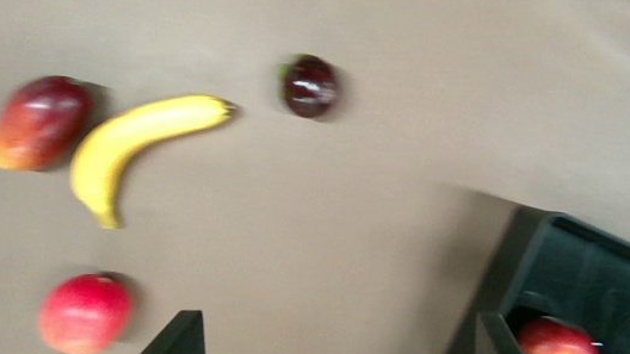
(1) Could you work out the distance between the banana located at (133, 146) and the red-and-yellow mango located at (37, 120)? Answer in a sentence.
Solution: The actual distance between the banana and the red-and-yellow mango is close to 8.8 cm.
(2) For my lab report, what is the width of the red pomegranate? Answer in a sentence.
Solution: For the red pomegranate, the width is 7.9 cm.
